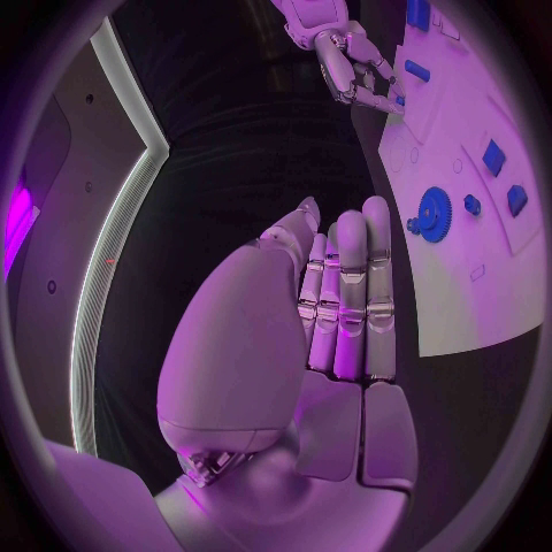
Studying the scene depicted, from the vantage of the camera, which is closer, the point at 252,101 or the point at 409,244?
the point at 409,244

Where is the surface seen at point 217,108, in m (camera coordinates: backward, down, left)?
(-0.929, -1.083, 0.488)

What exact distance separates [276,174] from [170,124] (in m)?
1.25

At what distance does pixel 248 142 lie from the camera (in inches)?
38.01

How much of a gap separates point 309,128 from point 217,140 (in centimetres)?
72.3

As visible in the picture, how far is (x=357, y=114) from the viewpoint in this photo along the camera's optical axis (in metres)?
0.40

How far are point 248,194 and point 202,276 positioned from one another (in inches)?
17.87

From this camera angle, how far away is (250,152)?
3.085ft

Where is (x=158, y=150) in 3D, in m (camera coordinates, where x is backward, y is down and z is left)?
(-1.063, -0.984, 1.174)

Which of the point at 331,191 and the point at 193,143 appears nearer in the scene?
the point at 331,191

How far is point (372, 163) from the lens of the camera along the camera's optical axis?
0.35 metres

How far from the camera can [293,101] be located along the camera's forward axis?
0.84m

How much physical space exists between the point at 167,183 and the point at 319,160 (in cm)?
117.8

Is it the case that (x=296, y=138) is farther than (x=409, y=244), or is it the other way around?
(x=296, y=138)

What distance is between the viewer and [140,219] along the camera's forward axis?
0.96 metres

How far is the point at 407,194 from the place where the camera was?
0.20 metres

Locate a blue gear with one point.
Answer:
(435, 212)

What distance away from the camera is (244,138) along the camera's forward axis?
98.1cm
